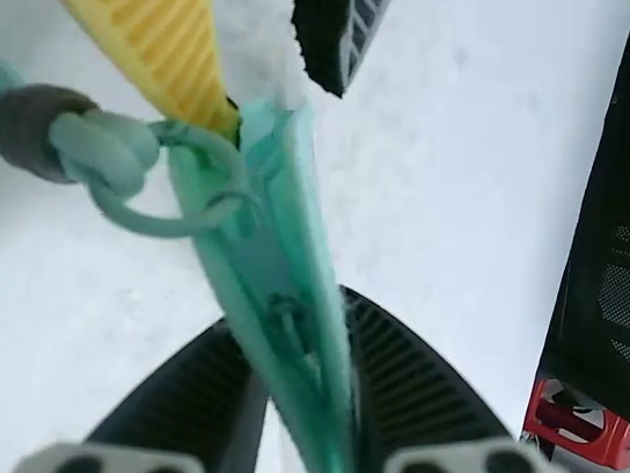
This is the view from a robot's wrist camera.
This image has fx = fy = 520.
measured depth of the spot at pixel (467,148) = 0.37 m
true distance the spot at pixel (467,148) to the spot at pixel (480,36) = 0.08 m
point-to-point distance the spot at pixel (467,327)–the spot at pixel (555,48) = 0.23 m
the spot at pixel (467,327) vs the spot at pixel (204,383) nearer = the spot at pixel (204,383)
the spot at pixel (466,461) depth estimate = 0.08 m
